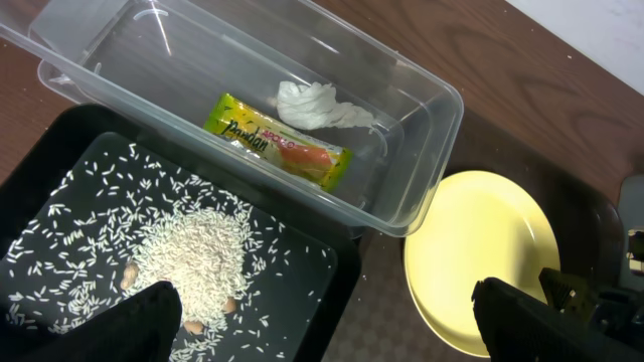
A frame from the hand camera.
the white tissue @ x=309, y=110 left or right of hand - Left.
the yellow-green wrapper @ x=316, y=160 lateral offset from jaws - Left: 0.8 cm.
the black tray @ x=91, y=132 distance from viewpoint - 28.0 cm.
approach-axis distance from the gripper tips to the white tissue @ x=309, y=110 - 23.1 cm.
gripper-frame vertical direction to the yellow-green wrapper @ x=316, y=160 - Down.
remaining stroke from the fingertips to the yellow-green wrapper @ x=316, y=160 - 21.6 cm.
